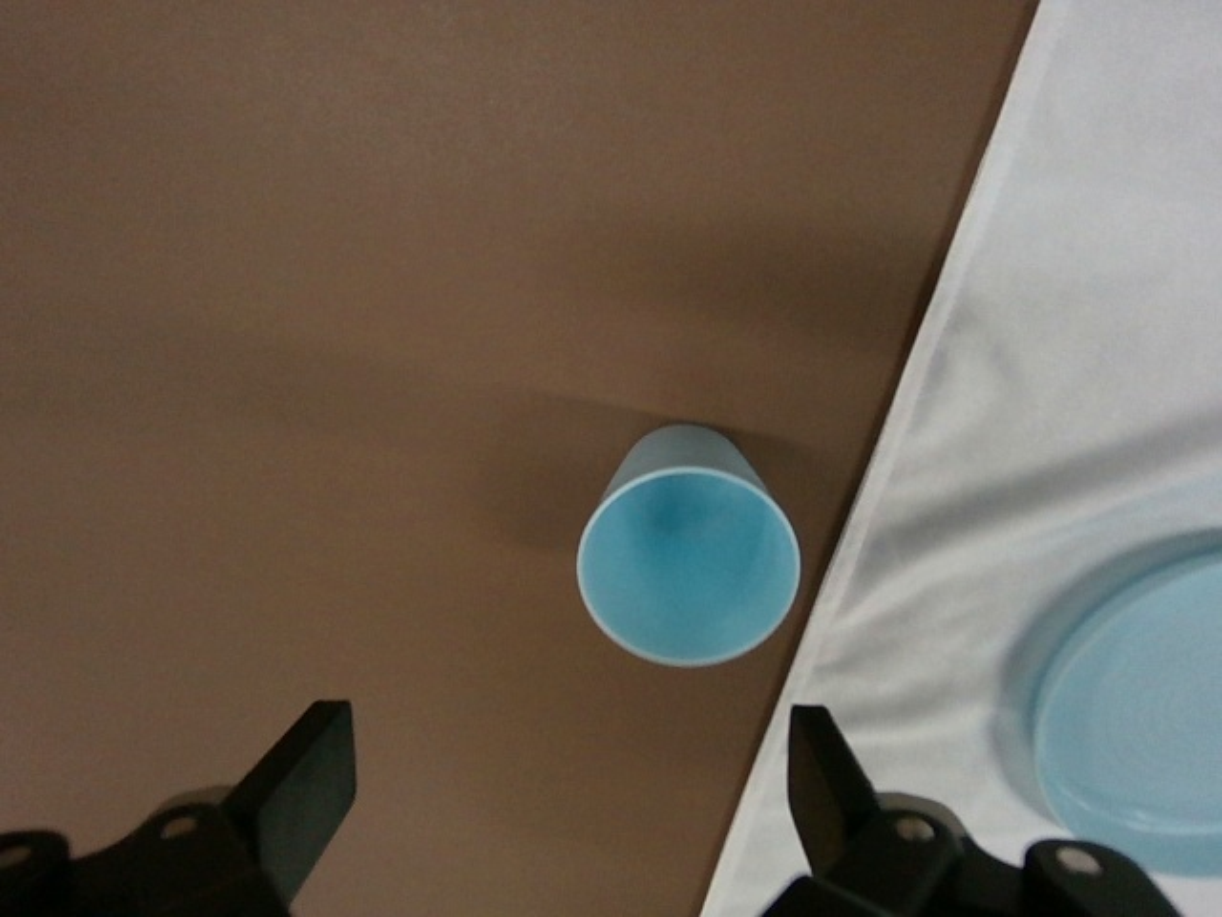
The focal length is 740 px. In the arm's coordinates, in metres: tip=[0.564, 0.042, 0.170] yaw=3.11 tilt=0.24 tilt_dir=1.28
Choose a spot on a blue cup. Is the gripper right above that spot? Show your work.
Blue cup: pixel (697, 554)
Where the gripper would land: (617, 479)
Error right in the image ≈ 0.036 m
Error up in the image ≈ -0.032 m
Image right, in the arm's axes = (cos(yaw), sin(yaw)) = (cos(3.11), sin(3.11)) = (-1.000, 0.032)
Image up, in the arm's axes = (-sin(yaw), cos(yaw)) = (-0.032, -1.000)
Move = error right × image right + error up × image up = 0.036 × (-1.000, 0.032) + (-0.032) × (-0.032, -1.000) = (-0.035, 0.033) m
Goal = tip + move = (0.564, 0.042) + (-0.035, 0.033) = (0.529, 0.075) m
Length of the move = √((-0.035)² + 0.033²) = 0.048 m
Lined up (within 0.02 m)? 0.048 ≥ 0.02, so no
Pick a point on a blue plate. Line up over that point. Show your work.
Blue plate: pixel (1131, 688)
Where the gripper would land: (617, 479)
Error right in the image ≈ 0.245 m
Error up in the image ≈ -0.106 m
Image right, in the arm's axes = (cos(yaw), sin(yaw)) = (cos(3.11), sin(3.11)) = (-1.000, 0.032)
Image up, in the arm's axes = (-sin(yaw), cos(yaw)) = (-0.032, -1.000)
Move = error right × image right + error up × image up = 0.245 × (-1.000, 0.032) + (-0.106) × (-0.032, -1.000) = (-0.242, 0.114) m
Goal = tip + move = (0.564, 0.042) + (-0.242, 0.114) = (0.322, 0.156) m
Length of the move = √((-0.242)² + 0.114²) = 0.268 m
Lined up before the move (within 0.02 m)? 0.268 ≥ 0.02, so no
